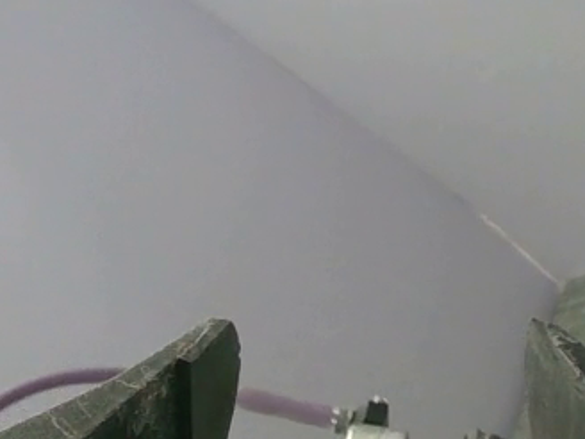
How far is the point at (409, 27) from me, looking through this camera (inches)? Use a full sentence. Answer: Relative to the camera, the point at (409, 27) sits at a depth of 32.0 inches.
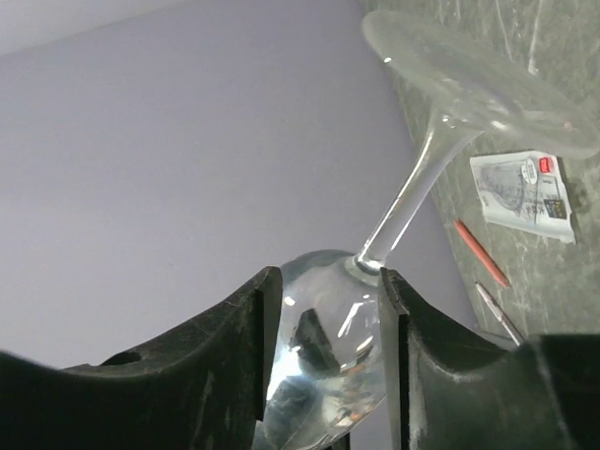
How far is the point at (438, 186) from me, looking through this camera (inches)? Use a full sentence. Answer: Relative to the camera, the point at (438, 186) sits at a depth of 26.8 inches.
